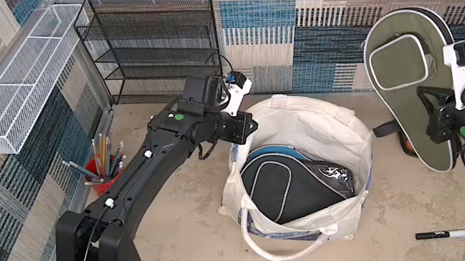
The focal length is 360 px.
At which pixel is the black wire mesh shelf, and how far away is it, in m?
(165, 43), 1.117 m
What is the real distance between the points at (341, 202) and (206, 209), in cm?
39.1
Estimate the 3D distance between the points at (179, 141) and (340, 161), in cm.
46.2
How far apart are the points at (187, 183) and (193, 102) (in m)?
0.429
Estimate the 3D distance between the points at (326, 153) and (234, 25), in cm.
46.3
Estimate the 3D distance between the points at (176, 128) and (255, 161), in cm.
32.4
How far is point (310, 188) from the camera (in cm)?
87.4
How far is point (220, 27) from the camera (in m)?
1.068
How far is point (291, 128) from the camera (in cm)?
92.8
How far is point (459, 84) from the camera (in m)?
0.504
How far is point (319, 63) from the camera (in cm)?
117.6
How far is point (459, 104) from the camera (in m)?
0.502
